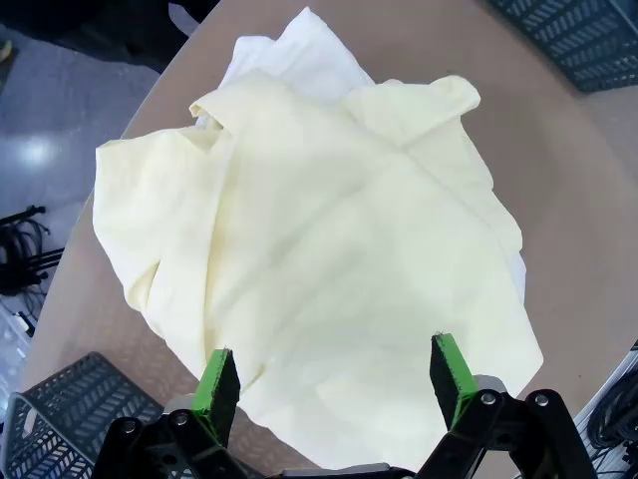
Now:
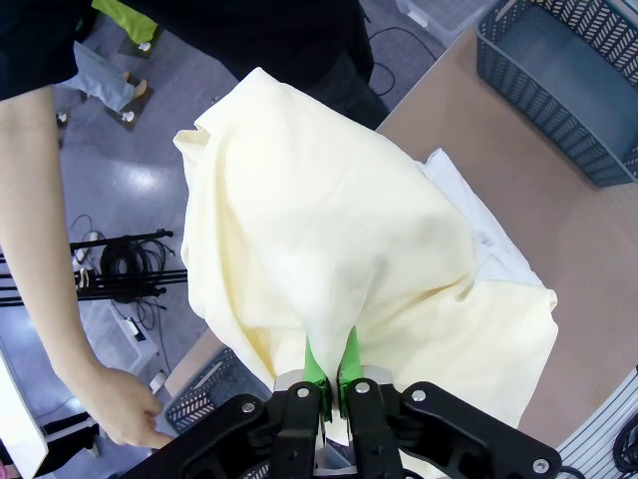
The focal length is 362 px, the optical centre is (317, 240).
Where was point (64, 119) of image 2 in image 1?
out of view
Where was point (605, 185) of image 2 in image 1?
[594, 88]
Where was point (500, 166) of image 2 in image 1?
[427, 53]
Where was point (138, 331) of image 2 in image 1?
[28, 326]
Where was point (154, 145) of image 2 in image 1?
[23, 111]
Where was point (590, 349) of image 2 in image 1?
[577, 335]
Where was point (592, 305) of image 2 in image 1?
[581, 273]
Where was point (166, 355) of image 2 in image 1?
hidden
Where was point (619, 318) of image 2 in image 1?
[615, 287]
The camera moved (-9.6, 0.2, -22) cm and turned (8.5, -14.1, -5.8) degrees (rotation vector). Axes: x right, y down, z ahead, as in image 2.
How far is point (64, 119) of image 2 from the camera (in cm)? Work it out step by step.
Match in image 1: out of view, so can't triangulate
Depth by eye: about 208.0 cm
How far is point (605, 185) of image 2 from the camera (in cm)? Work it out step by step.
Match in image 1: (594, 88)
Lens distortion: too large to triangulate
Depth by eye: about 40.2 cm
